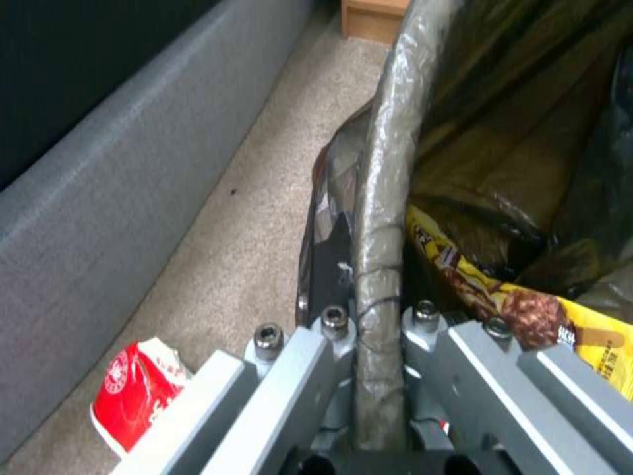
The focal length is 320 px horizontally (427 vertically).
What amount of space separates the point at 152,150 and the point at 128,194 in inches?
2.03

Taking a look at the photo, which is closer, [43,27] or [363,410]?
[363,410]

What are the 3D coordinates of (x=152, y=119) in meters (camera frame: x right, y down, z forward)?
(-0.201, -0.111, 0.391)

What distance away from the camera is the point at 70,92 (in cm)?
32.4

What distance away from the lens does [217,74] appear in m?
0.488

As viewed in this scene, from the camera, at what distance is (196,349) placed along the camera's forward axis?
0.418 metres

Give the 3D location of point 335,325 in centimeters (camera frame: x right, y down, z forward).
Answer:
(0.5, 1.8, 9.2)

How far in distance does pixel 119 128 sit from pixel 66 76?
58mm

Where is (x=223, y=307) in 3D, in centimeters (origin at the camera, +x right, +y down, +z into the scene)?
(-12.9, 7.1, 44.6)

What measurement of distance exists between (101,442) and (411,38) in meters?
0.450

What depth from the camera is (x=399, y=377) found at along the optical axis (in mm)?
89

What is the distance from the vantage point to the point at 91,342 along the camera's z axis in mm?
399

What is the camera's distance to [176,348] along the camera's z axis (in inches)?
16.60

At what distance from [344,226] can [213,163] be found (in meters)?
0.450

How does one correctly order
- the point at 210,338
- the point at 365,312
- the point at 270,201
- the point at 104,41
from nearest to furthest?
the point at 365,312 < the point at 104,41 < the point at 210,338 < the point at 270,201

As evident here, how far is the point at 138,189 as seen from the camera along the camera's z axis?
1.307 feet

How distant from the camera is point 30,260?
30.8 centimetres

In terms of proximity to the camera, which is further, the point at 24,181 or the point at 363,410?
the point at 24,181

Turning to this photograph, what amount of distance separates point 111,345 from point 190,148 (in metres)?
0.231

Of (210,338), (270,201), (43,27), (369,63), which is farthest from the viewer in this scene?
(369,63)

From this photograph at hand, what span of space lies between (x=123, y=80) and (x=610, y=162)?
455 millimetres

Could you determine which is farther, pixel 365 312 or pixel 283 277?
pixel 283 277

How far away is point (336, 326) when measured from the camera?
9.2 cm
